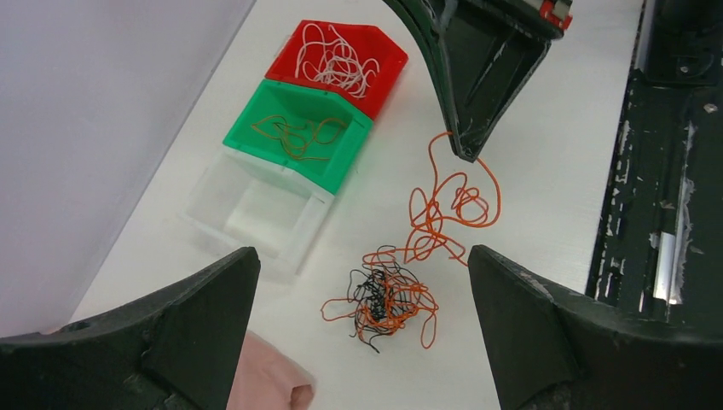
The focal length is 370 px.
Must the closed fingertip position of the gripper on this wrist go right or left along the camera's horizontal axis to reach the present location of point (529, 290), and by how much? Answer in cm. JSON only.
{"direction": "right", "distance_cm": 4.3}

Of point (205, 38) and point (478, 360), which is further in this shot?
point (205, 38)

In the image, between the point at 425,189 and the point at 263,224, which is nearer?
the point at 425,189

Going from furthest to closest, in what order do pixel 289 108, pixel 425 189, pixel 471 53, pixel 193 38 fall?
pixel 193 38 → pixel 289 108 → pixel 425 189 → pixel 471 53

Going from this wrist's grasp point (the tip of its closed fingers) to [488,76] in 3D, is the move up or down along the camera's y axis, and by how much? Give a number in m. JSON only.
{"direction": "up", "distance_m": 0.097}

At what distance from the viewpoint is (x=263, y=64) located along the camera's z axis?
0.696 meters

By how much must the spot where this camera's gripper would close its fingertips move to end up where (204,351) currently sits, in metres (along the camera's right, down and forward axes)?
(-0.042, 0.020, -0.051)

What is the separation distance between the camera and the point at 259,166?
49.9cm

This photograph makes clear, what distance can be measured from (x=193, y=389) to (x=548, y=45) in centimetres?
23.2

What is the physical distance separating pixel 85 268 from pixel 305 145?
1.448ft

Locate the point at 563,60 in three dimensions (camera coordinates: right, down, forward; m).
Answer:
(0.266, -0.198, 0.495)

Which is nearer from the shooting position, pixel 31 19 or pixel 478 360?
pixel 478 360

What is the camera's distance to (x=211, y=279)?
0.104m

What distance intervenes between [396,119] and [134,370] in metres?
0.508

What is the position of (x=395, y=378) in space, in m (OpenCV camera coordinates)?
(0.030, 0.191, 0.406)

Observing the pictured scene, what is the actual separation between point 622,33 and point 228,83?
649mm

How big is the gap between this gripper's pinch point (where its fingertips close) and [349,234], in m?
0.345

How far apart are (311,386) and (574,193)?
37.9cm

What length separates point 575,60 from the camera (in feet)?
1.604

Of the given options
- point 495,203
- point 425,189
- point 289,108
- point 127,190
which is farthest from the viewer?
point 127,190

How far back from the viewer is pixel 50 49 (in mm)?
527

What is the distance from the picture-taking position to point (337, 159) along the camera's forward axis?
49.7 cm

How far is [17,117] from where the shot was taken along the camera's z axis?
0.510 metres

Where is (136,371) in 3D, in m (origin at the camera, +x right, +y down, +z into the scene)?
(-0.044, 0.032, 0.070)

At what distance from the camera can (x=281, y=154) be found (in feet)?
1.932

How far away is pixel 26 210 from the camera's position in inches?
21.23

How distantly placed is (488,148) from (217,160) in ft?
1.226
